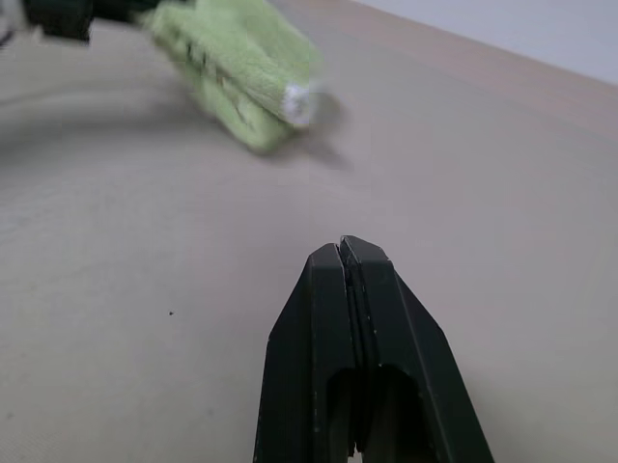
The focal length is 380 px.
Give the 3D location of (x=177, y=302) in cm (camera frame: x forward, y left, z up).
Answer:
(18.5, 6.1, -3.5)

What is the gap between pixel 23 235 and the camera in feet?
0.72

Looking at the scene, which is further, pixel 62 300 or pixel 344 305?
pixel 62 300

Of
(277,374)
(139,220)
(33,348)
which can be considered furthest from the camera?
(139,220)

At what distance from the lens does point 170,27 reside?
0.914ft

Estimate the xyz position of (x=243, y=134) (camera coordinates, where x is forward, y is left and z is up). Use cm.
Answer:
(28.9, 4.5, 7.3)

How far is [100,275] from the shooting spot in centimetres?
19.9

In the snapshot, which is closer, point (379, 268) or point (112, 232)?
point (379, 268)

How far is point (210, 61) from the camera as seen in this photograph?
0.898 ft

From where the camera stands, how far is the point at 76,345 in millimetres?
171

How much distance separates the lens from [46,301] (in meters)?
0.19

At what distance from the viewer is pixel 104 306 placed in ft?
0.61

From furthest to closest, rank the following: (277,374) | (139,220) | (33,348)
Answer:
(139,220) > (33,348) > (277,374)

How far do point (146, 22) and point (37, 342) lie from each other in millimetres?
235

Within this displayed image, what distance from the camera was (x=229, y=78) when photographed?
0.896ft

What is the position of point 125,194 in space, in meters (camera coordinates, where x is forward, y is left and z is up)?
(0.246, 0.116, 0.024)

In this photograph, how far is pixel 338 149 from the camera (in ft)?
1.01

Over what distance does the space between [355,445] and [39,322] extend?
0.17 meters

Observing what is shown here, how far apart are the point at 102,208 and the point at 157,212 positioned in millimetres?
35

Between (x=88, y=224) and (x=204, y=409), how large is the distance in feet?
0.46

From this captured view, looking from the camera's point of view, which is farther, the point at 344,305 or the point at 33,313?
the point at 33,313

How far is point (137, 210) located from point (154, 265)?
0.164 ft
